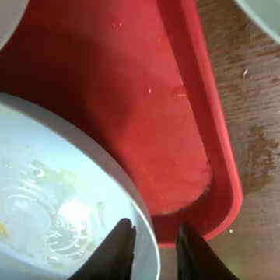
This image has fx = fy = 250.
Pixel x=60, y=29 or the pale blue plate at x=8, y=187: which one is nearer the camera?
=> pixel x=60, y=29
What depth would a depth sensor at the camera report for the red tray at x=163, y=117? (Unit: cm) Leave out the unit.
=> 11.9
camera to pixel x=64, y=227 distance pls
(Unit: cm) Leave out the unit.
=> 17.0
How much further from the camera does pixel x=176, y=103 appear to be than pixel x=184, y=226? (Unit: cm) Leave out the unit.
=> 3.0
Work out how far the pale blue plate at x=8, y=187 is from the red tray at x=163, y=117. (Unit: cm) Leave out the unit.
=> 11.1
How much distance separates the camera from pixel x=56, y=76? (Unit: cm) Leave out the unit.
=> 11.9
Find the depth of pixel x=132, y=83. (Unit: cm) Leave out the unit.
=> 11.2
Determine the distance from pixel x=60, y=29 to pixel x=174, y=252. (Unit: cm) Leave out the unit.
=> 16.9
